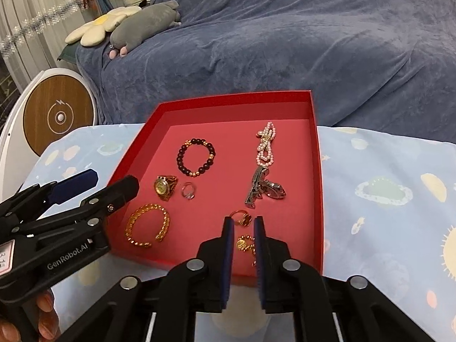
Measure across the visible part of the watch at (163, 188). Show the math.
Physical size ≈ 2.9 cm
Edges: (159, 197), (169, 175)
Size in the image = sqrt((169 - 159)^2 + (197 - 175)^2) = 24 px
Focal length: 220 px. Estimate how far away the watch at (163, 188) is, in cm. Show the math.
Distance = focal length * physical size / size in the image = 220 * 2.9 / 24 = 26.6 cm
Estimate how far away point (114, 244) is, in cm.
22.7
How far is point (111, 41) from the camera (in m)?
0.88
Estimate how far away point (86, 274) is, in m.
0.20
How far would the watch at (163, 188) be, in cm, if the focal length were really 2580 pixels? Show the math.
Distance = focal length * physical size / size in the image = 2580 * 2.9 / 24 = 311.8 cm
